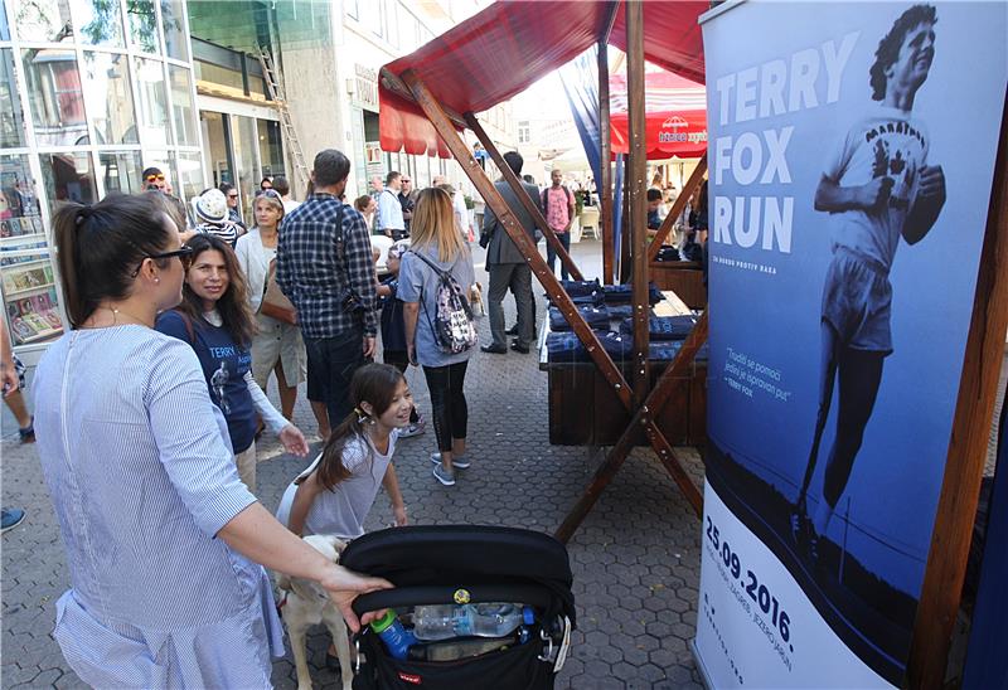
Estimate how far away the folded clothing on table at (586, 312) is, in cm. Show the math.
Opposite edges: (548, 318), (610, 317)
True size ≈ 40.1 cm
Size in the image = sqrt((610 - 548)^2 + (318 - 317)^2) = 62 px
Focal length ≈ 680 px
Distance = focal length * true size / size in the image = 680 * 40.1 / 62 = 439.8 cm
